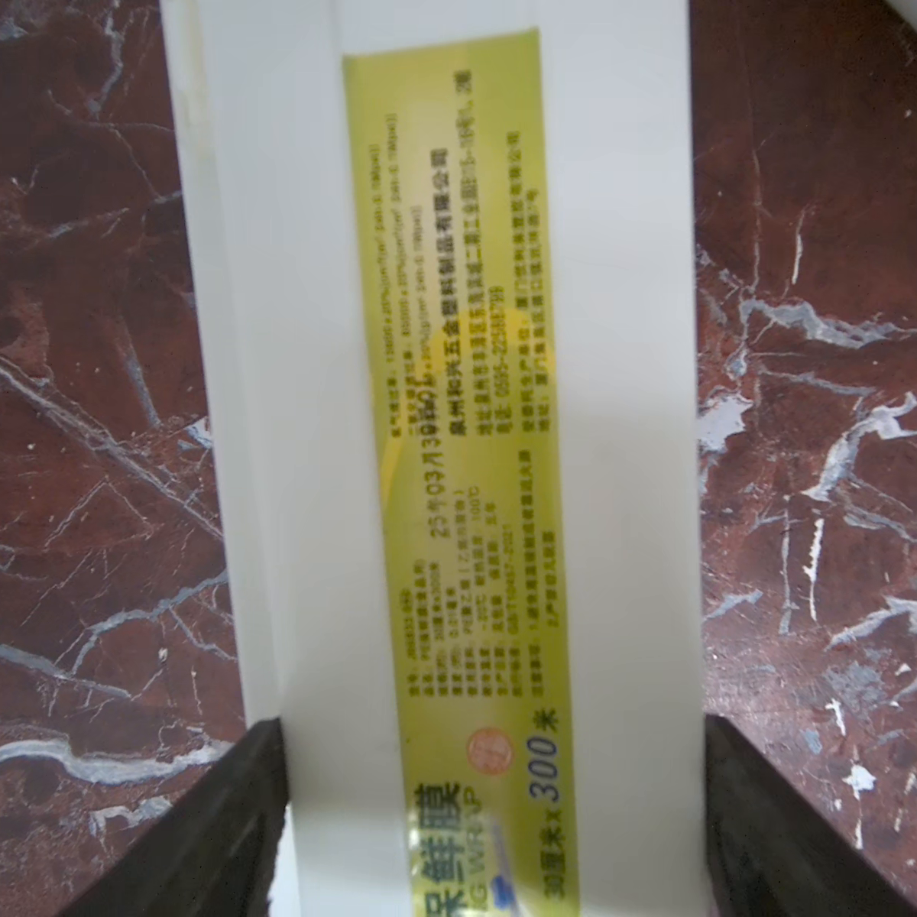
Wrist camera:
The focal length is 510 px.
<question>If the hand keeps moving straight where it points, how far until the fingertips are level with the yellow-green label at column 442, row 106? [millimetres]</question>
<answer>About 29 mm.</answer>
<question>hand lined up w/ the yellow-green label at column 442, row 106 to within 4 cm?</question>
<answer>No</answer>
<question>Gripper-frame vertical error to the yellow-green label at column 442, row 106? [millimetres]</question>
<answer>Up: 97 mm.</answer>
